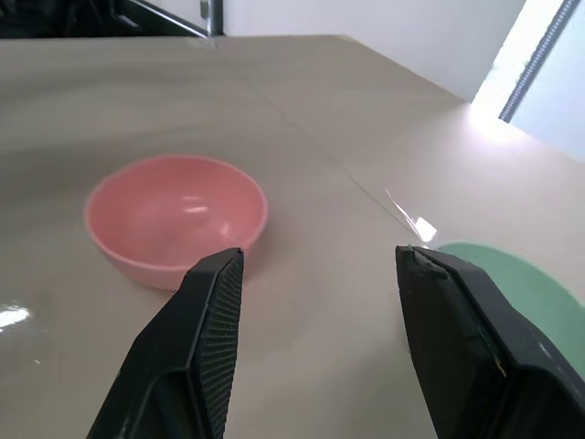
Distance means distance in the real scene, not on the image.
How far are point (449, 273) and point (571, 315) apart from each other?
264mm

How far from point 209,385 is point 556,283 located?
12.00 inches

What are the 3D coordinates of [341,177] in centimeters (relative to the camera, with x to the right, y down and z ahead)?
(6.6, -4.8, 43.1)

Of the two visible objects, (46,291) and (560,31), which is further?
(560,31)

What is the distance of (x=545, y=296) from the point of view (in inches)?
10.93

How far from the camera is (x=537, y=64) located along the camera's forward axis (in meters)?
0.727

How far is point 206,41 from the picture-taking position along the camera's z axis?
71.9 cm

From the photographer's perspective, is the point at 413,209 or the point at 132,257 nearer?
the point at 132,257

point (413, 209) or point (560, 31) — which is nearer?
point (413, 209)

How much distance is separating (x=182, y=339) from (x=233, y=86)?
1.874 ft

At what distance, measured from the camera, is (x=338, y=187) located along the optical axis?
41.6cm

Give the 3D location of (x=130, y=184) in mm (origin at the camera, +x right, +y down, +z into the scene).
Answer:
(-126, -27, 290)

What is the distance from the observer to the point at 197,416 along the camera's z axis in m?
0.062

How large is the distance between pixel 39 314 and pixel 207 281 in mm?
241

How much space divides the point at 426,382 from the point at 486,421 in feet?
0.058

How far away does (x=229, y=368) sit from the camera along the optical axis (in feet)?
0.261

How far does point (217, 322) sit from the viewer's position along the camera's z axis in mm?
71

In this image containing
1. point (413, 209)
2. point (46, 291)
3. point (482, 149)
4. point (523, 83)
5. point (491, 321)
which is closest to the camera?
point (491, 321)

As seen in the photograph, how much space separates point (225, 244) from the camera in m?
0.314

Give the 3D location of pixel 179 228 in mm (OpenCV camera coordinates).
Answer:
(-95, 9, 321)

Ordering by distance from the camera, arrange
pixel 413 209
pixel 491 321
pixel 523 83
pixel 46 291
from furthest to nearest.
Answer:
pixel 523 83 > pixel 413 209 > pixel 46 291 > pixel 491 321

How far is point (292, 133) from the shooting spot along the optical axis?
0.493 m
